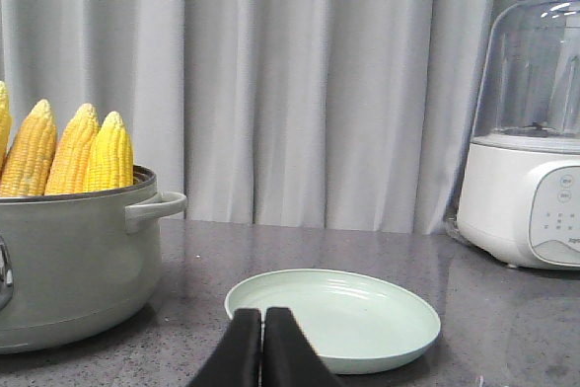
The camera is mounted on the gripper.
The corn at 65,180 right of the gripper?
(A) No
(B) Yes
A
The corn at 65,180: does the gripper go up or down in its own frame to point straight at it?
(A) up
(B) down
B
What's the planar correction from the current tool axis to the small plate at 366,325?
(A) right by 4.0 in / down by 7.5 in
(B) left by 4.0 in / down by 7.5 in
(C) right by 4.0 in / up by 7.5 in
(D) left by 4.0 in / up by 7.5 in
A
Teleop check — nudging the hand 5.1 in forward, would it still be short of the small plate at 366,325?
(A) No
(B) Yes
B
